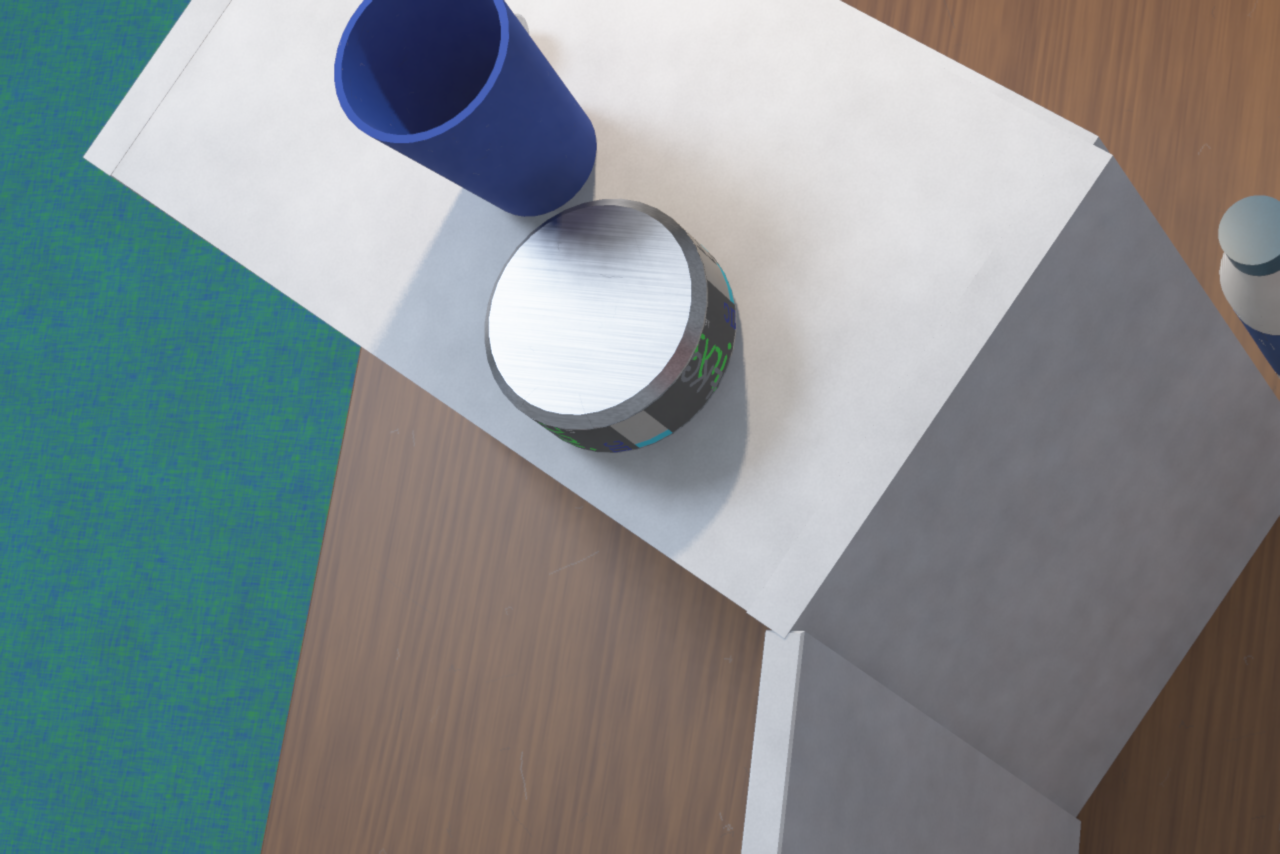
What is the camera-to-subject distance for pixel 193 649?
2.44 meters

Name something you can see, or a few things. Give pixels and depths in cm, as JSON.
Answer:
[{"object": "can", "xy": [610, 326], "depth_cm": 97.5}]

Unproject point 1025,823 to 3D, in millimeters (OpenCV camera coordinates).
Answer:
(158, 163, 1166)

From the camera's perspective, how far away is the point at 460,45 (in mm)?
1021

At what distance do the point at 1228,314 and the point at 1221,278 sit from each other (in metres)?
0.11

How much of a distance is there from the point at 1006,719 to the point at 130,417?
154.1 centimetres

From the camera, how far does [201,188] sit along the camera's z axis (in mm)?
1113

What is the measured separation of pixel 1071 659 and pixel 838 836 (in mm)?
209

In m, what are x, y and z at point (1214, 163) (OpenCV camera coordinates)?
(0.265, -0.122, 1.312)

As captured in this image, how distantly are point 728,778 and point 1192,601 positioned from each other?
9.28 inches

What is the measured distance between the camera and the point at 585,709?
135.8cm

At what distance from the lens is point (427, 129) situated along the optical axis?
102.6 cm

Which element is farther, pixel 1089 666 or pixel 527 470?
pixel 527 470

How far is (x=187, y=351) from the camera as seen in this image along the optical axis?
2.54 metres

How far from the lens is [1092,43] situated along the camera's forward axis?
1357 millimetres

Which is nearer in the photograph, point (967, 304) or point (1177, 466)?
point (967, 304)

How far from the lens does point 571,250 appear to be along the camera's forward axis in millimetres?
991

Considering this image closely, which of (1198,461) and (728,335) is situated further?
(1198,461)
